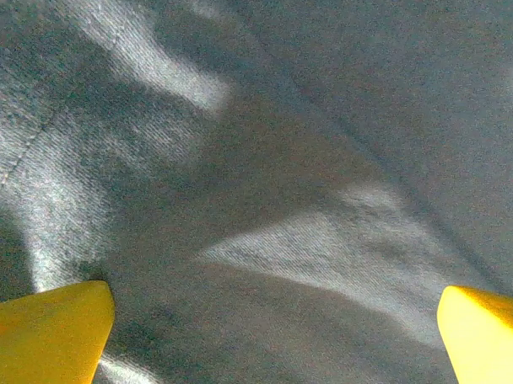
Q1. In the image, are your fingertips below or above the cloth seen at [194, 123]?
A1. below

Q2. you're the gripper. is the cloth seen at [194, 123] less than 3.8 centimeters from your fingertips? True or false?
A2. false

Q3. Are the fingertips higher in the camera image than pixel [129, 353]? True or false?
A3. true

